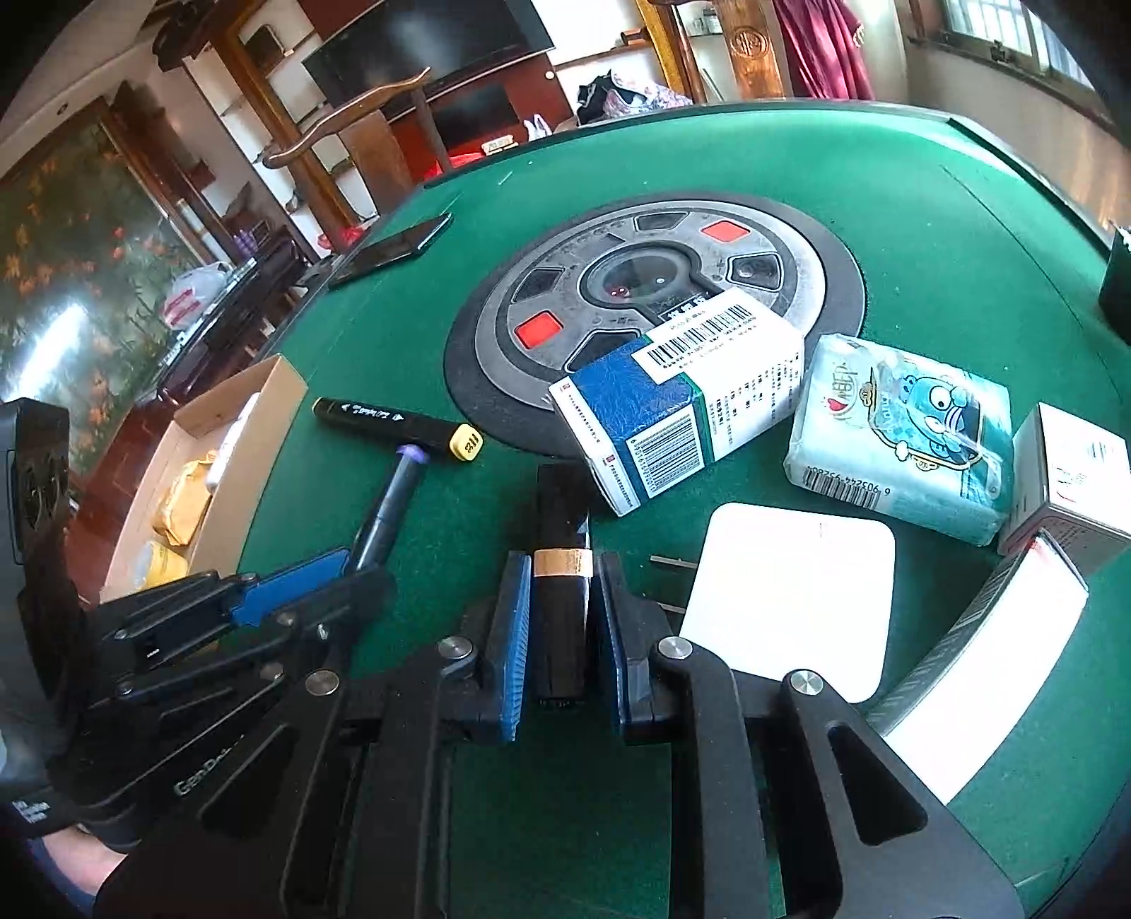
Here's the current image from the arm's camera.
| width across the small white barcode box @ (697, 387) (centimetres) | 5 |
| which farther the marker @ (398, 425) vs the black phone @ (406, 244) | black phone |
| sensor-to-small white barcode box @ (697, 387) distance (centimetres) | 11 |
